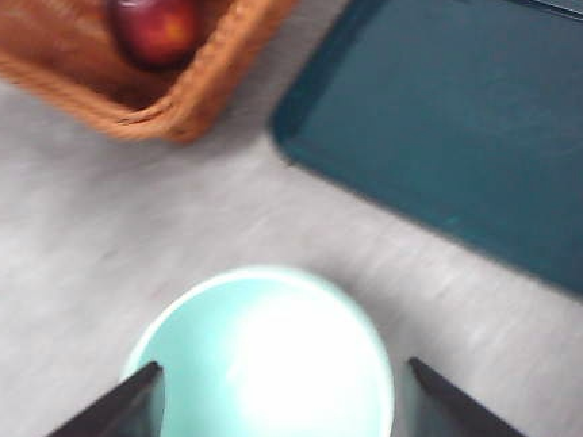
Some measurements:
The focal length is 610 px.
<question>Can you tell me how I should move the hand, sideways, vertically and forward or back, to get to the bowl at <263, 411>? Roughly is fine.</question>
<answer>1 cm left, then 13 cm down, then 15 cm forward</answer>
